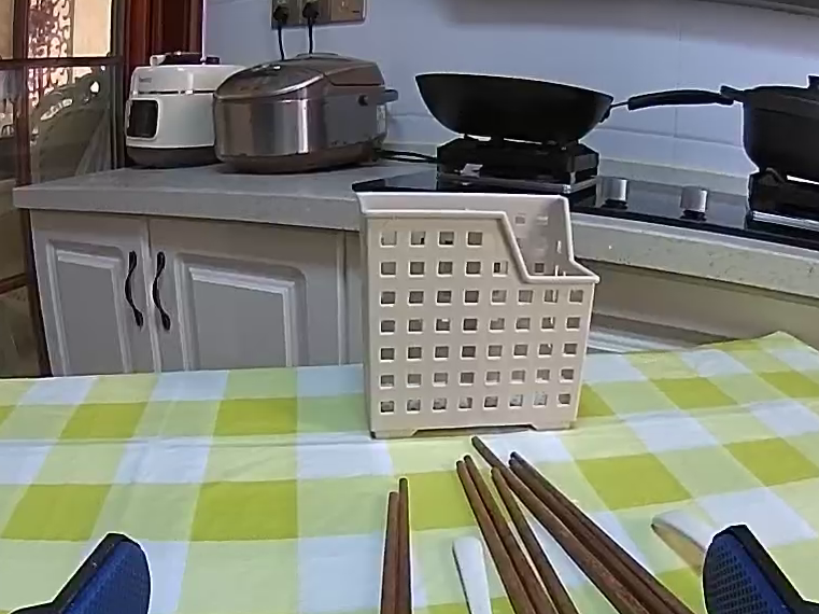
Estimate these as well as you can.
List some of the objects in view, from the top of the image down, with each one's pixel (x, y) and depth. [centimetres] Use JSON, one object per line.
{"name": "black frying pan", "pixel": [494, 107], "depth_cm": 87.8}
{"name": "silver rice cooker", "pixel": [313, 111], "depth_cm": 105.4}
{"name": "white rice cooker", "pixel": [169, 115], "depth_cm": 121.5}
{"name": "white plastic basket", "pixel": [479, 306], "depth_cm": 39.7}
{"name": "white spoon", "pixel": [685, 532], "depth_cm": 32.7}

